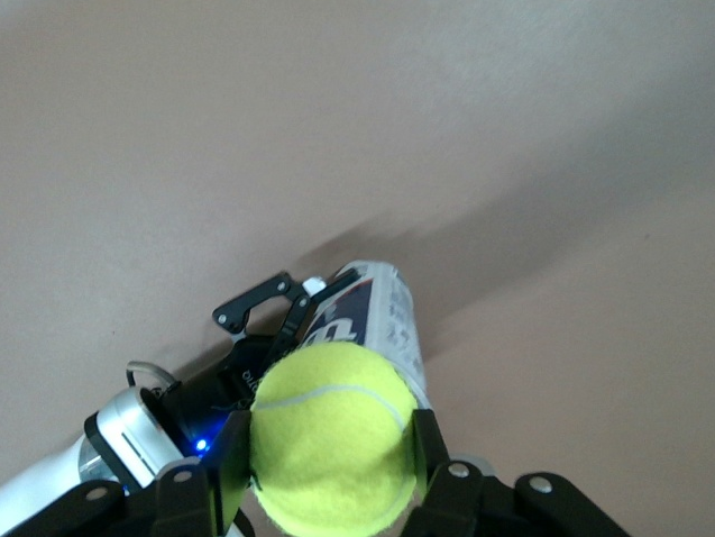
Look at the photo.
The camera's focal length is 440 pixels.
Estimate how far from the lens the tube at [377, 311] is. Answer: 24 centimetres
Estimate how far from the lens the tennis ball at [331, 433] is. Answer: 14 centimetres
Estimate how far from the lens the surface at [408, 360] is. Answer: 20 centimetres
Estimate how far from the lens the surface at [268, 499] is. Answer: 15 centimetres
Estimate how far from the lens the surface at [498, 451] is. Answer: 43 centimetres
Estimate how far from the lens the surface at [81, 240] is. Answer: 40 centimetres
